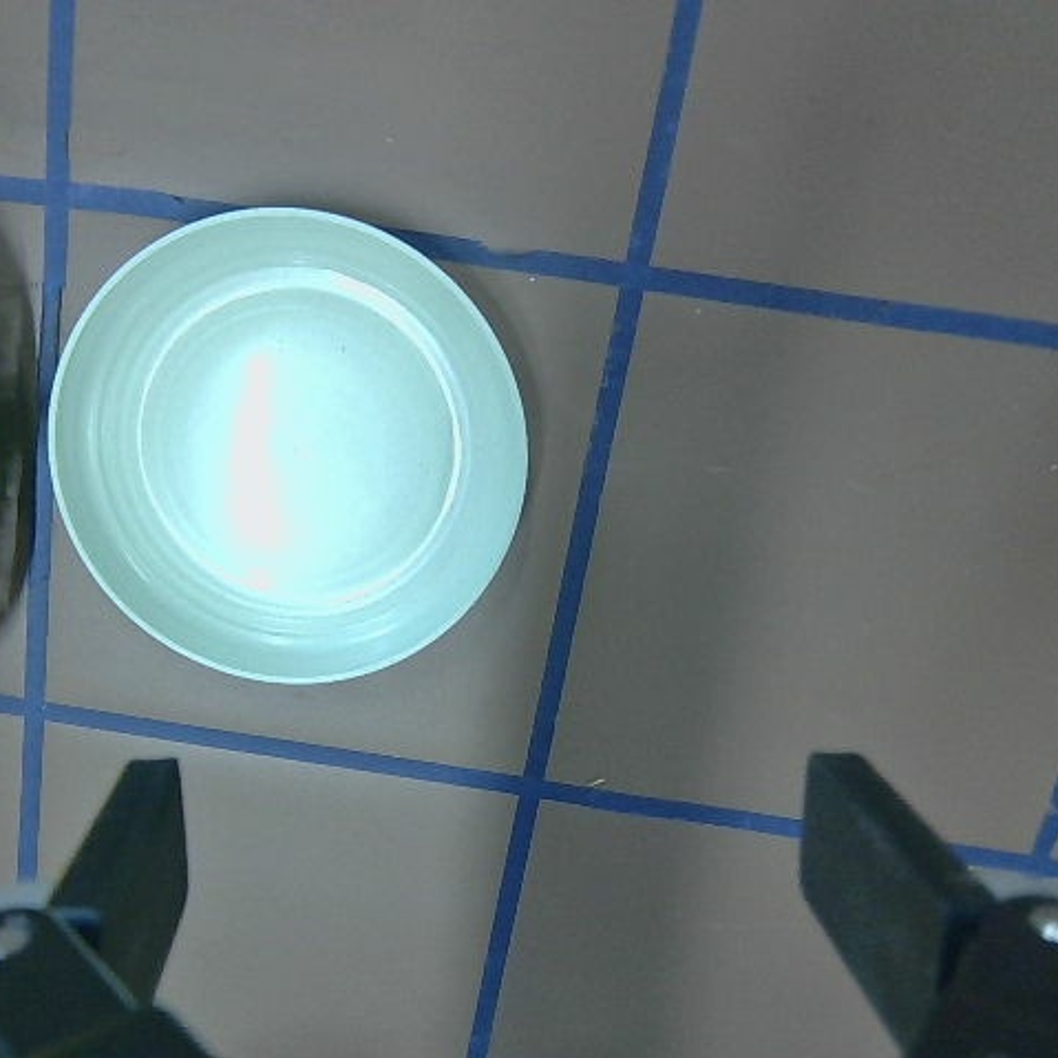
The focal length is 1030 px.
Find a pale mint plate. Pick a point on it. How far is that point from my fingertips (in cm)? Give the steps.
Where the fingertips would meet: at (490, 778), depth: about 15.9 cm
Pale mint plate: at (290, 436), depth: about 43.6 cm
Ahead = object depth - fingertip depth = 43.6 - 15.9 = 27.7 cm
Right of the fingertips: about -6.5 cm
Down from the fingertips: about -7.7 cm
Straight-line distance = sqrt(ahead^2 + right^2 + down^2) = sqrt(27.7^2 + (-6.5)^2 + (-7.7)^2) = 29.5 cm
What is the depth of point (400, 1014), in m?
0.525
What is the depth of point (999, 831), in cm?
47.7
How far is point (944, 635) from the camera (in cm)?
45.2
